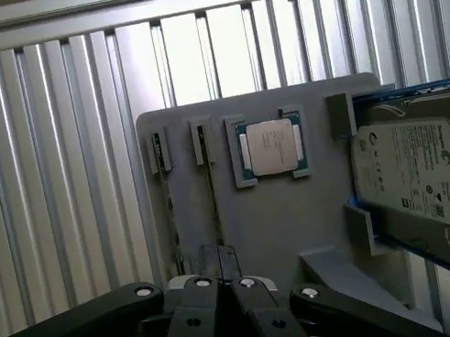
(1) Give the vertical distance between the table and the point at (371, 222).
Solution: 3 centimeters.
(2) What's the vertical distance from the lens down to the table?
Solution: 31 centimeters.
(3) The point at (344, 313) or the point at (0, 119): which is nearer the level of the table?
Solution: The point at (0, 119).
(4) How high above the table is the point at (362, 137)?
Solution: 4 centimeters.
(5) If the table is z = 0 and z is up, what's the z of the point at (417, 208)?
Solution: 9 centimeters.
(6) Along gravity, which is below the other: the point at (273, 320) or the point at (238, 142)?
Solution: The point at (238, 142).
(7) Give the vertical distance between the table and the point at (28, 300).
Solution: 0 centimeters.
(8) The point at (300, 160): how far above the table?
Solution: 2 centimeters.
